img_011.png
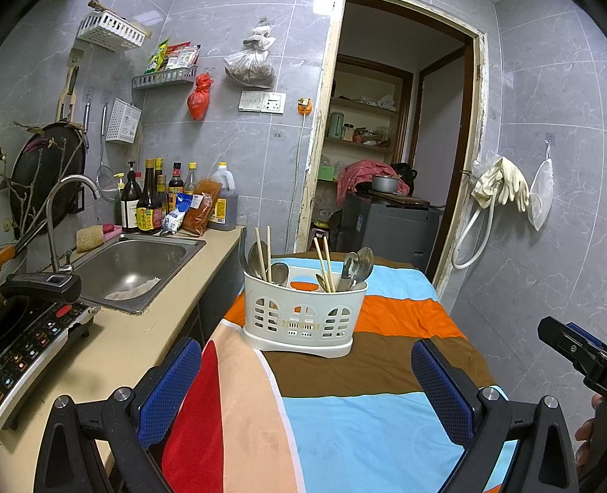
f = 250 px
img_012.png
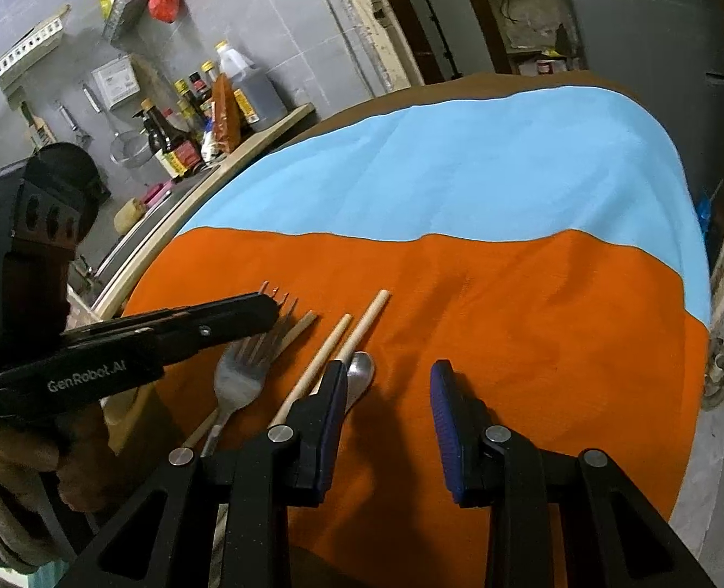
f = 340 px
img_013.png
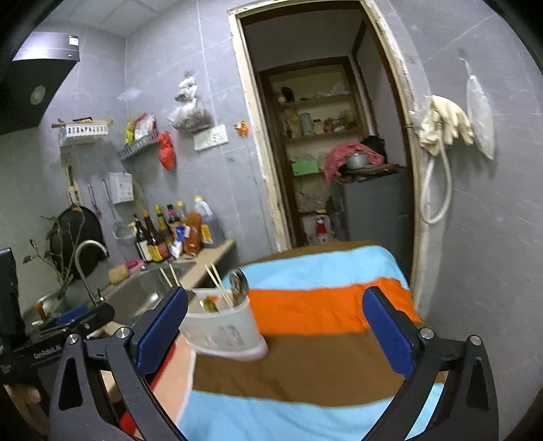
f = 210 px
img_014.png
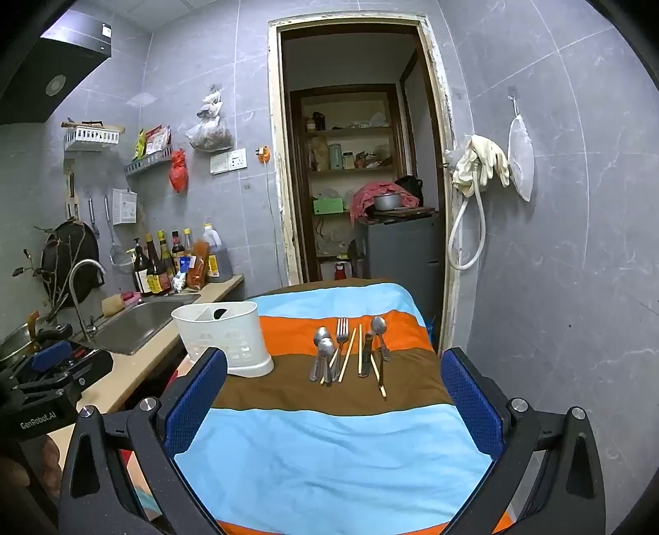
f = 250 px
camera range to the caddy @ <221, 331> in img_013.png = 317 mm
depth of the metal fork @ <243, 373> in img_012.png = 158 mm
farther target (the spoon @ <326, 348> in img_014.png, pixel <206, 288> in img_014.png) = Pixel <206, 288> in img_014.png
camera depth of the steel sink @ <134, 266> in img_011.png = 736 mm
